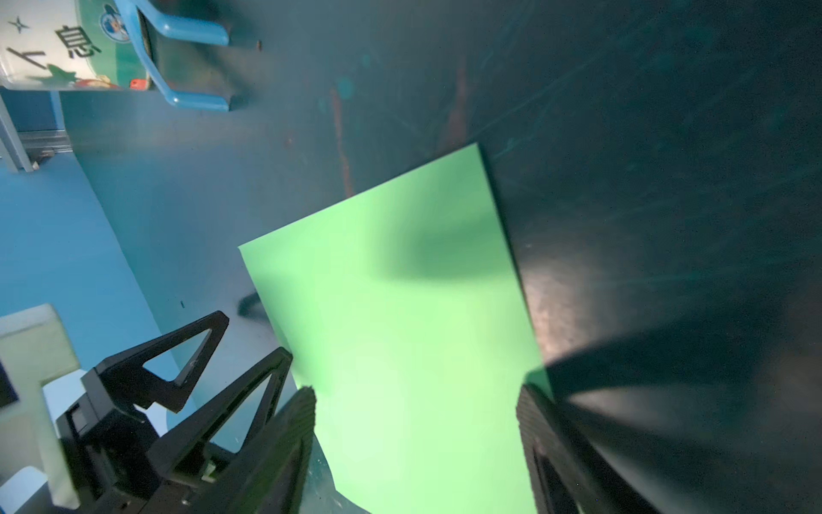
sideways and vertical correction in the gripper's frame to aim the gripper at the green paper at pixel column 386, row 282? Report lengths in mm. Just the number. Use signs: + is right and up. -9, 21
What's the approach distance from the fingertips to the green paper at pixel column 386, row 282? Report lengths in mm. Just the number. 35
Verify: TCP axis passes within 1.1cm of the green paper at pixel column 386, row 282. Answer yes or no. No
